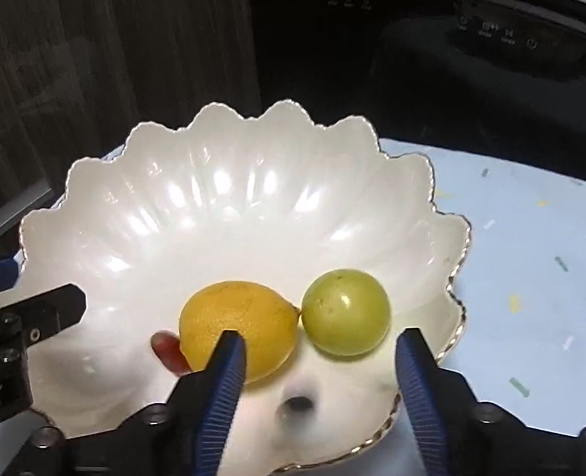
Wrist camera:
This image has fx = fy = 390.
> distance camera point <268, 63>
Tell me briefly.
Around 615 millimetres.
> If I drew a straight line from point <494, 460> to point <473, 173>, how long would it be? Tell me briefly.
Roughly 316 millimetres in a straight line.
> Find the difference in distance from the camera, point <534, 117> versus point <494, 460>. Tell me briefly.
Roughly 309 millimetres farther from the camera.
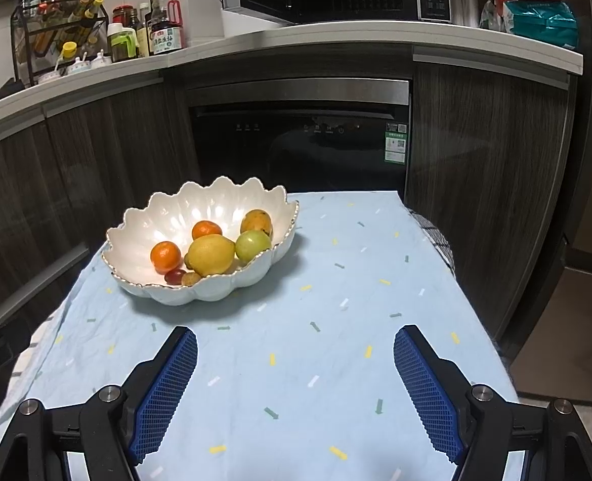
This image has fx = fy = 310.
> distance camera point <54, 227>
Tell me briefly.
Around 542 millimetres.
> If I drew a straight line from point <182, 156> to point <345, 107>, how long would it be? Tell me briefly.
Roughly 508 millimetres in a straight line.
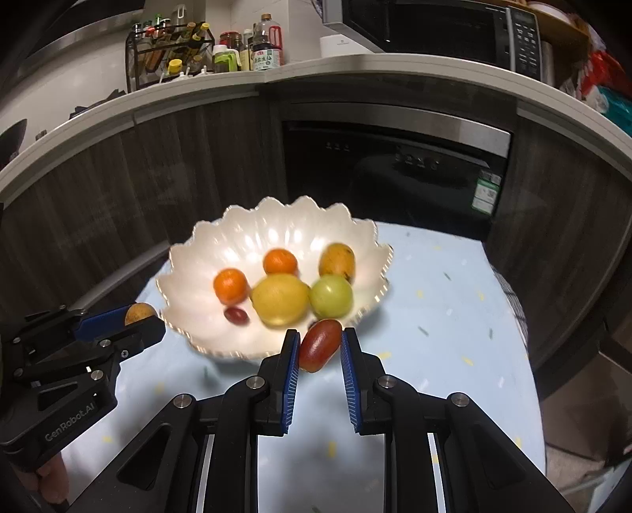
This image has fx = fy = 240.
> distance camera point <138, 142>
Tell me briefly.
Around 366 millimetres.
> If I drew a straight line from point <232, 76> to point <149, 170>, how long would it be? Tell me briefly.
Roughly 310 millimetres in a straight line.
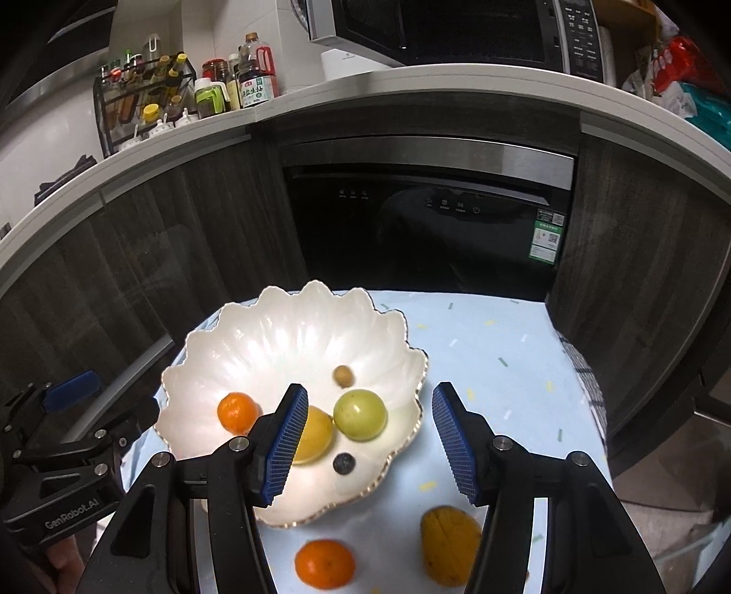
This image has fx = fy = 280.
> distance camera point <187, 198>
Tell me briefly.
Around 443 millimetres.
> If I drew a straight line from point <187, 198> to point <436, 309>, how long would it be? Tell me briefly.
Roughly 515 millimetres in a straight line.
